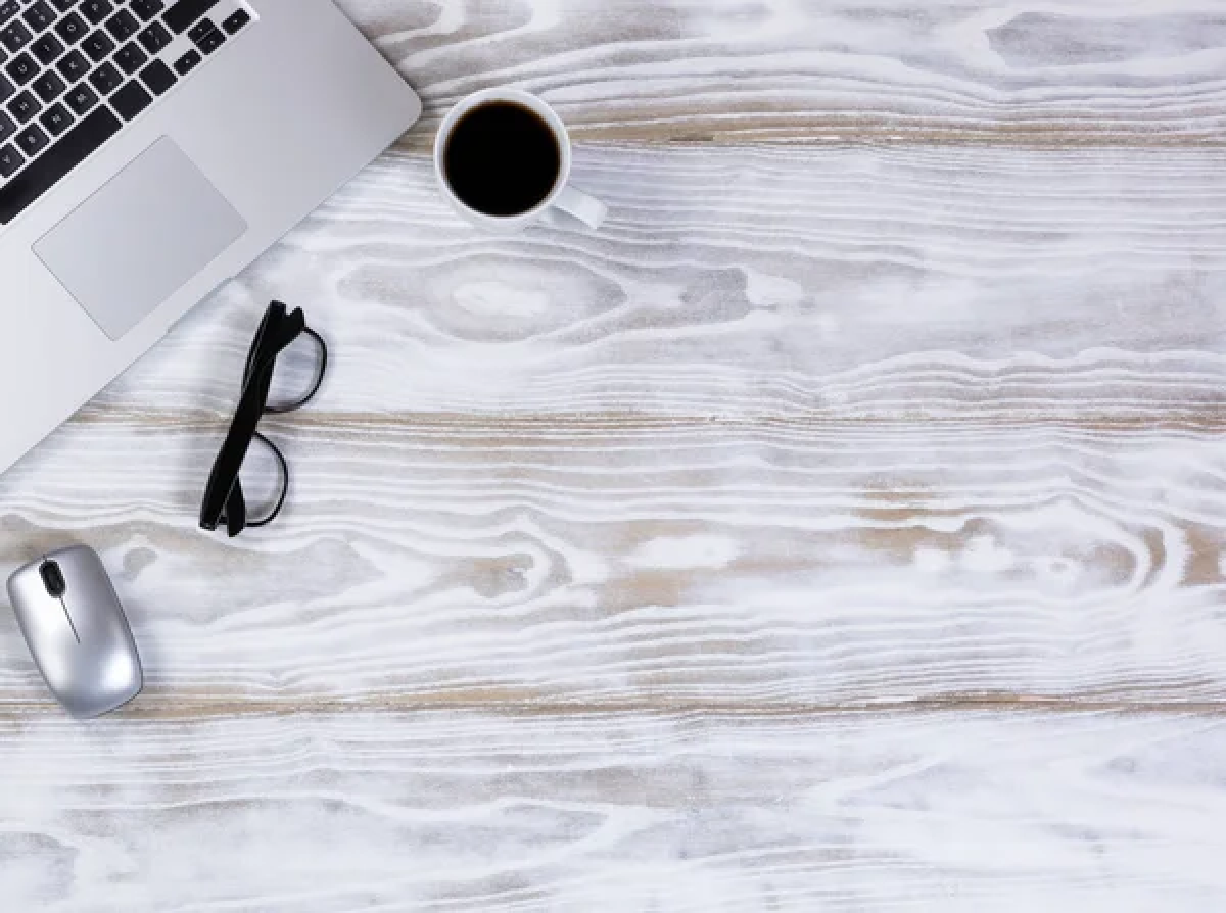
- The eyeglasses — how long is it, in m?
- 0.137 meters
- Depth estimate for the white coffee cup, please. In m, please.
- 1.061 meters
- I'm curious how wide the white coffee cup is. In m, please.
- 0.078 meters
